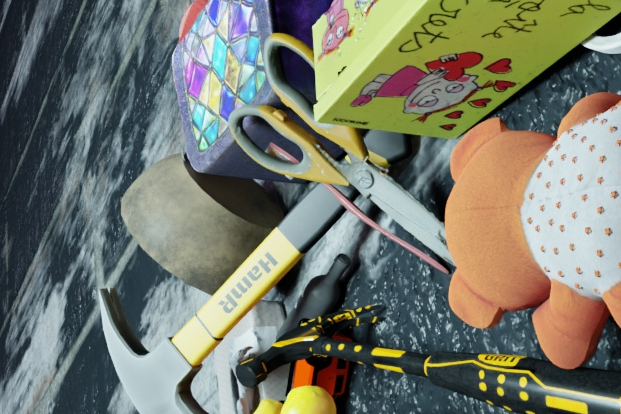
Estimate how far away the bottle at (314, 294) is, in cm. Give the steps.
Opposite edges: (352, 258), (278, 340)
Real span parallel to the image plane ≈ 9.7 cm
Span in pixels = sqrt((352 - 278)^2 + (340 - 258)^2) = 110 px
Focal length ≈ 920 px
Distance from the camera = focal length * real span / span in pixels = 920 * 9.7 / 110 = 81.1 cm
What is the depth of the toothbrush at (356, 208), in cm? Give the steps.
Opposite edges: (268, 146), (445, 273)
Real span parallel to the image plane ≈ 16.8 cm
Span in pixels = sqrt((445 - 268)^2 + (273 - 146)^2) = 218 px
Distance from the camera = focal length * real span / span in pixels = 920 * 16.8 / 218 = 70.9 cm
